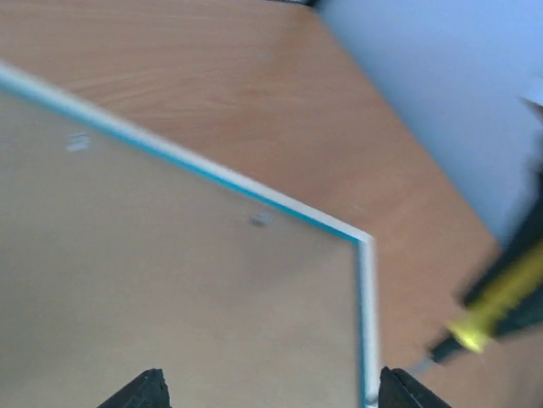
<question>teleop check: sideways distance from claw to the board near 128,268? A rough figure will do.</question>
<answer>left: 11 centimeters</answer>
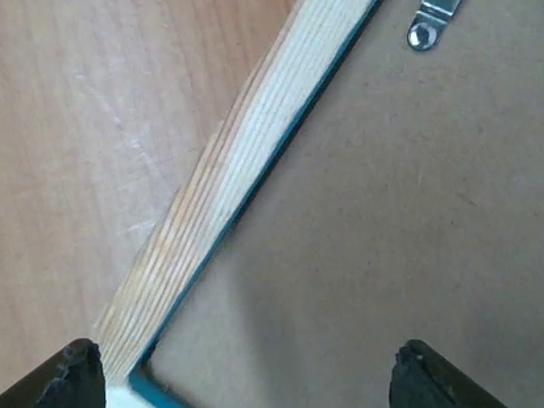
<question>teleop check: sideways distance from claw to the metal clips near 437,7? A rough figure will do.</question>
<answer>right: 4 centimeters</answer>
